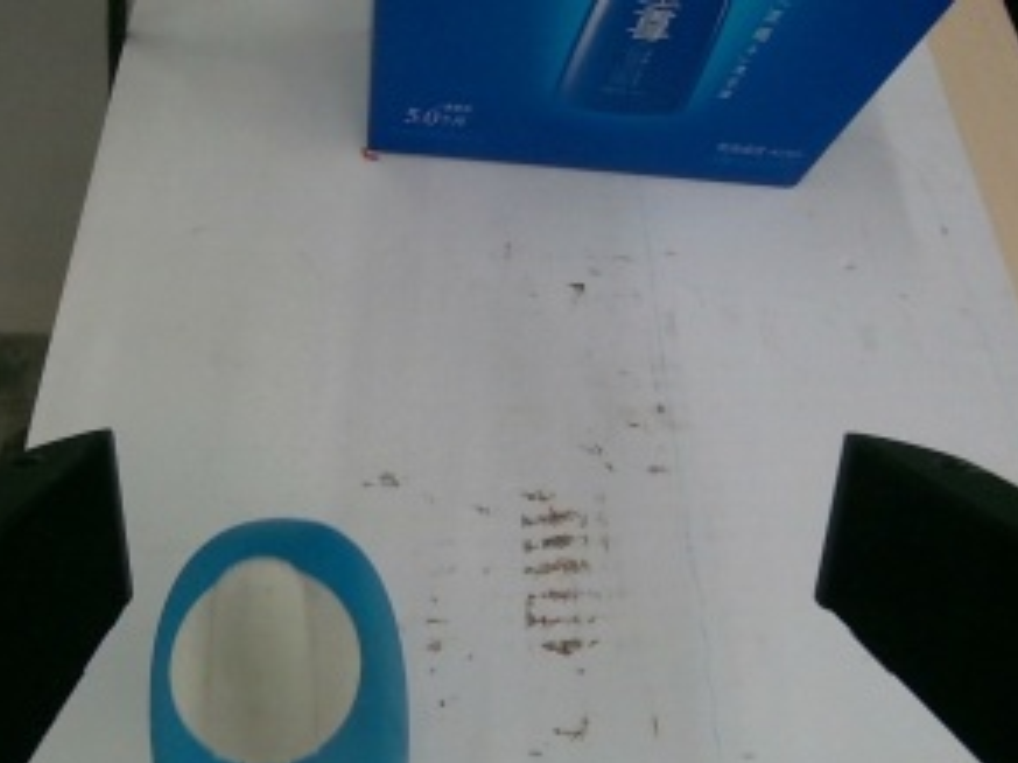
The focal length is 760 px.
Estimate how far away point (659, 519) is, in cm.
34.6
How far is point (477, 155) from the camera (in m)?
0.420
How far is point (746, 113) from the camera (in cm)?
38.4
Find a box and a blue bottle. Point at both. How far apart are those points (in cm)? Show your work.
Box: pixel (694, 89), depth ~ 37.2 cm
Blue bottle: pixel (645, 40), depth ~ 34.8 cm
Offset across the image ~ 3.4 cm
Depth offset = 37.2 - 34.8 = 2.4 cm
Straight-line distance = sqrt(offset across the image**2 + depth offset**2) = sqrt(3.4**2 + 2.4**2) = 4.2 cm
